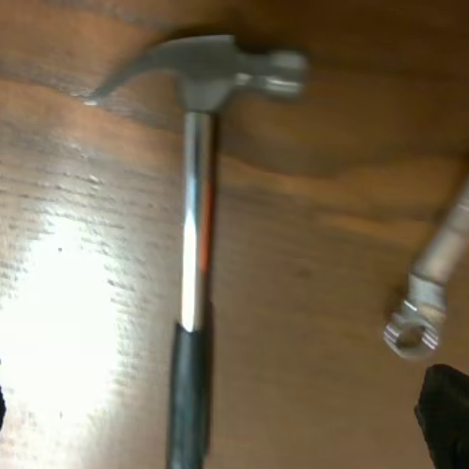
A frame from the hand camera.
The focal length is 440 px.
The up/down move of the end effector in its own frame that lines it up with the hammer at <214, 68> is 0.063 m up.
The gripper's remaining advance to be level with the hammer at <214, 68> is 0.079 m.
